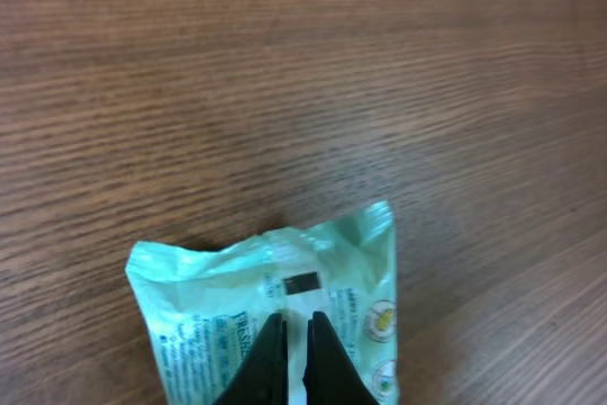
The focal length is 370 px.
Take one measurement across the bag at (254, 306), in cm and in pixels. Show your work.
True span ≈ 8.0 cm
Opposite edges: (140, 309), (393, 303)
Span in pixels = √((393 − 140)² + (309 − 303)²) = 253 px
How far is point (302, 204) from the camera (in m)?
0.142
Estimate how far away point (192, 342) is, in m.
0.103
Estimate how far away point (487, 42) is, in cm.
19.8
